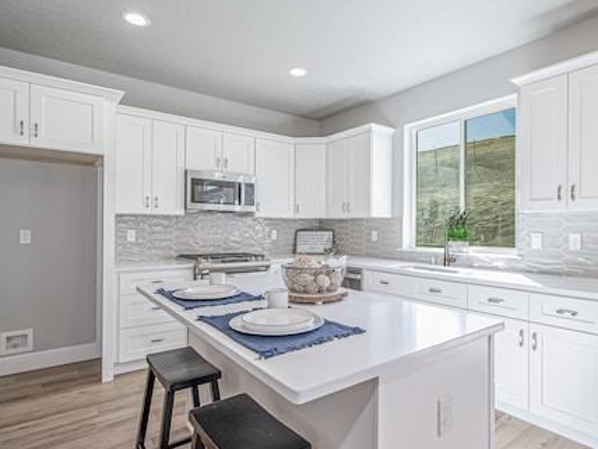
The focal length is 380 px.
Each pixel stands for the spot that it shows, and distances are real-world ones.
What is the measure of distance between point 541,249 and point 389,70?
210cm

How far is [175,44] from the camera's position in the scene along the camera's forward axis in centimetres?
323

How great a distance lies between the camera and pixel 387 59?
10.9ft

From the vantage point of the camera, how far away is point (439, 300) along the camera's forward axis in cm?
290

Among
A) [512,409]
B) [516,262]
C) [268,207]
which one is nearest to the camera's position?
[512,409]

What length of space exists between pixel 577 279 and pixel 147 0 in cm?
350

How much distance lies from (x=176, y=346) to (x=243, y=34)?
110 inches

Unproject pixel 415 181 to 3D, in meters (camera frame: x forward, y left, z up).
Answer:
(4.10, -1.31, 0.48)

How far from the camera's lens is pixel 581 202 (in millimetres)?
2325

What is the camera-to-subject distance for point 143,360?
11.6 ft

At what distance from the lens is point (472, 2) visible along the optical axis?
7.92ft

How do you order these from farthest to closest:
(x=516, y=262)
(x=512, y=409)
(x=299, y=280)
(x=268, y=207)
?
1. (x=268, y=207)
2. (x=516, y=262)
3. (x=512, y=409)
4. (x=299, y=280)

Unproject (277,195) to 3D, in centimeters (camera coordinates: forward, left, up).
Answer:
(458, 23, 35)

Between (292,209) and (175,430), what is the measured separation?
2774mm

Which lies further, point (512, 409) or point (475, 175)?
point (475, 175)

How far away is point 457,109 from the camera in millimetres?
3486

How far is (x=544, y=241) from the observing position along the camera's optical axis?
2795 millimetres

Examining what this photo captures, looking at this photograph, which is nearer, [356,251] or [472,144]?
[472,144]

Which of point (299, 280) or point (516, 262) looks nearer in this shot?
point (299, 280)

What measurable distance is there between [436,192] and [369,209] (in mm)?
721

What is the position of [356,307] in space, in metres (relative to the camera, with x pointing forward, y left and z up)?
(1.66, -0.27, -0.37)

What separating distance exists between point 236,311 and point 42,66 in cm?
339

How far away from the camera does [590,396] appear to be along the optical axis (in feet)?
6.67
